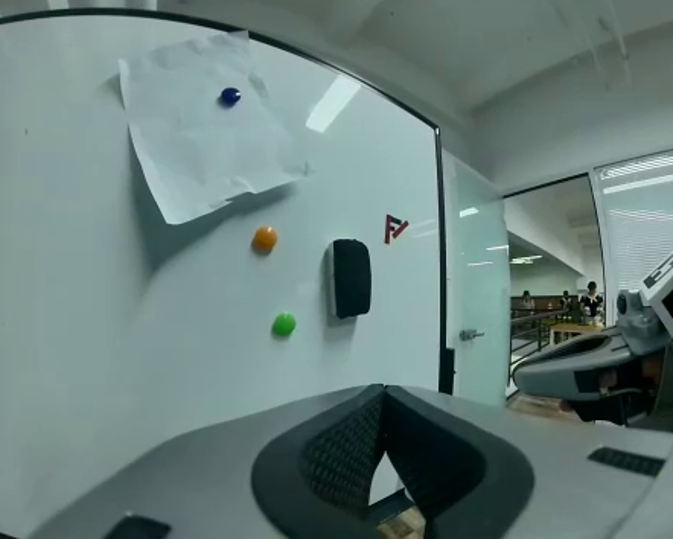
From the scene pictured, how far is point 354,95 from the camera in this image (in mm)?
408

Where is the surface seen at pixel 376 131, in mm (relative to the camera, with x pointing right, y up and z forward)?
(73, 284, 427)

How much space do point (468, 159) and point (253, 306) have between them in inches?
100.64

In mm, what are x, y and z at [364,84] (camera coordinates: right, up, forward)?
(44, 402, 421)

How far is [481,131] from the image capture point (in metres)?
2.07

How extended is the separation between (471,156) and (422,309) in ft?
7.96

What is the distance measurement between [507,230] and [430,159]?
2.25 metres

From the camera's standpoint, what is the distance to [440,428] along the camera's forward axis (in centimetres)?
6.3

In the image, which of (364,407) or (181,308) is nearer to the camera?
(364,407)

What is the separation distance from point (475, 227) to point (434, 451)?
82.43 inches

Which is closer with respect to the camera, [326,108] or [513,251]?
[326,108]

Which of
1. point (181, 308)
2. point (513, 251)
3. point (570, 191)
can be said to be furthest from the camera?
point (513, 251)

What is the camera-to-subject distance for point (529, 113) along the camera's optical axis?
153.6cm

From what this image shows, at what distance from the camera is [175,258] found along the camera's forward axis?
26.8 centimetres

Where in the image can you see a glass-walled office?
[568,312]

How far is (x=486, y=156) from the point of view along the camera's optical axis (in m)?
2.07

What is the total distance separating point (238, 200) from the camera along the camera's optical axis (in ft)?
1.01

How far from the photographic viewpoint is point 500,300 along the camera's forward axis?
71.51 inches
